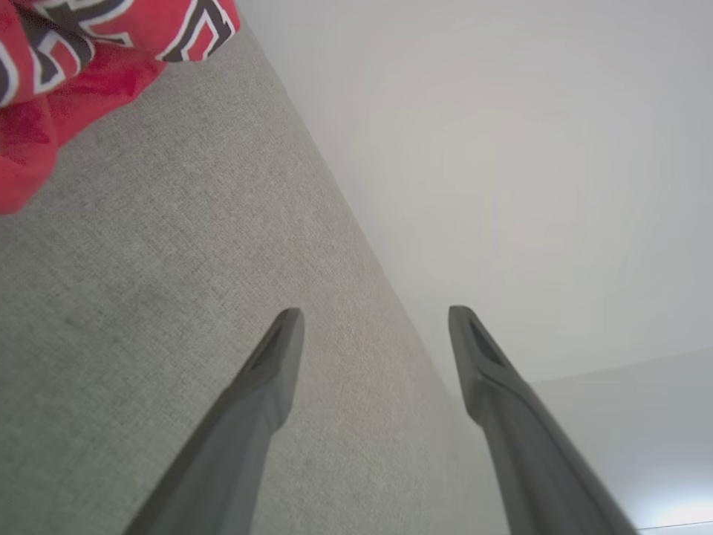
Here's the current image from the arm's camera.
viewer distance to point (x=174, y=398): 6.1 in
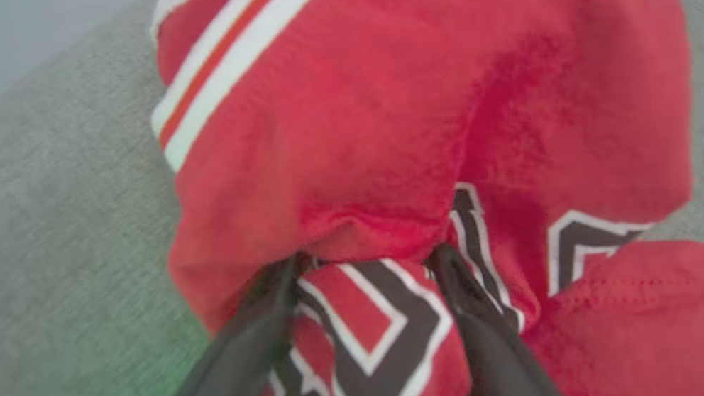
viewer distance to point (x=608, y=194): 3.0 in
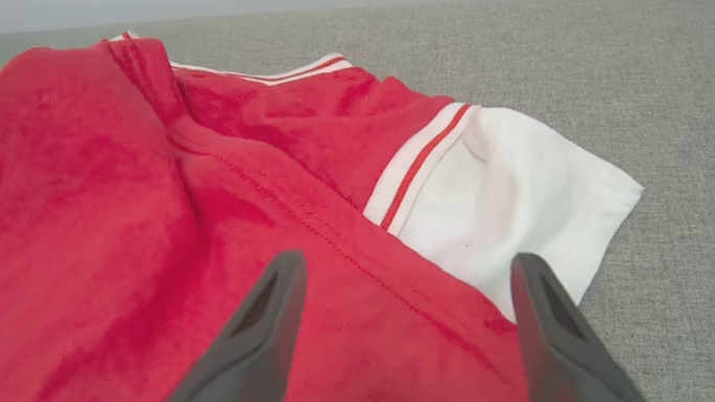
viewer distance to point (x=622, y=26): 11.2 in
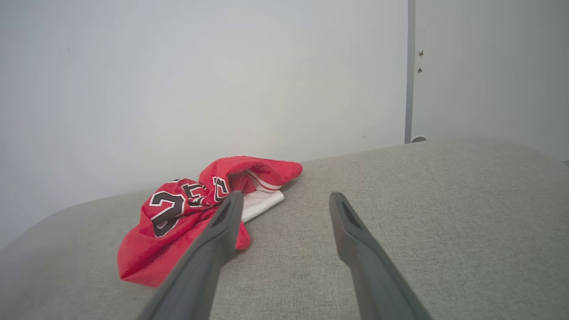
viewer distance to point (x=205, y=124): 23.3 in
